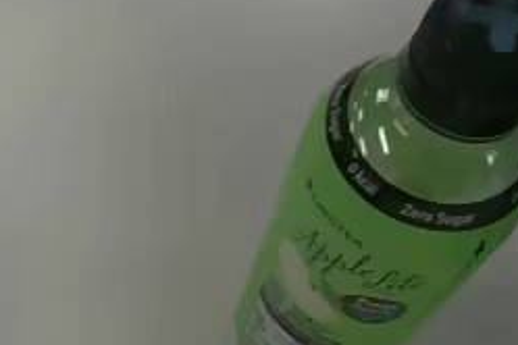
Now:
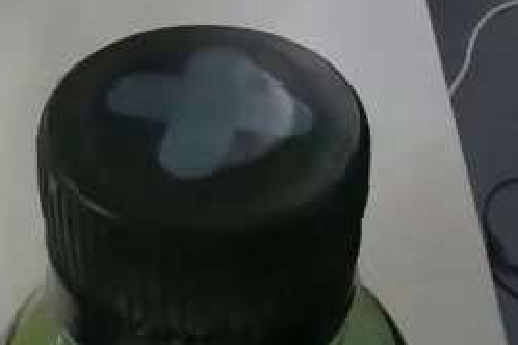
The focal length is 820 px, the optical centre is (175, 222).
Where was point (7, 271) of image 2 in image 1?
[141, 57]
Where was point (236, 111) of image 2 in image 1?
[513, 22]
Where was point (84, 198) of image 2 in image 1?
[462, 59]
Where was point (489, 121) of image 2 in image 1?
out of view
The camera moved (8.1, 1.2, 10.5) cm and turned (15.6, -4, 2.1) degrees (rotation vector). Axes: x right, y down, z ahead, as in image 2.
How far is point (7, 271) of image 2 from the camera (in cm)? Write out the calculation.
Match in image 1: (141, 57)
Lens distortion: small
Without the rotation = (141, 57) rotated by (-15.6, 4, -2.1) degrees = (197, 283)
Shift in x = 197 − 7 = 190 px
Pixels from centre = 197 − 175 = 22 px
Depth = (focal length × move right − pixels from centre × move ahead) ÷ shift = (820 × 8.1 − 22 × 10.5) ÷ 190 = (6642 − 231) ÷ 190 = 6411 ÷ 190 = 33.7 cm
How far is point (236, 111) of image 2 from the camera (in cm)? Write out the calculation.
Match in image 1: (513, 22)
Lens distortion: small
Without the rotation = (513, 22) rotated by (-15.6, 4, -2.1) degrees = (567, 233)
Shift in x = 567 − 236 = 331 px
Pixels from centre = 567 − 175 = 392 px
Depth = (focal length × move right − pixels from centre × move ahead) ÷ shift = (820 × 8.1 − 392 × 10.5) ÷ 331 = (6642 − 4116) ÷ 331 = 2526 ÷ 331 = 7.6 cm
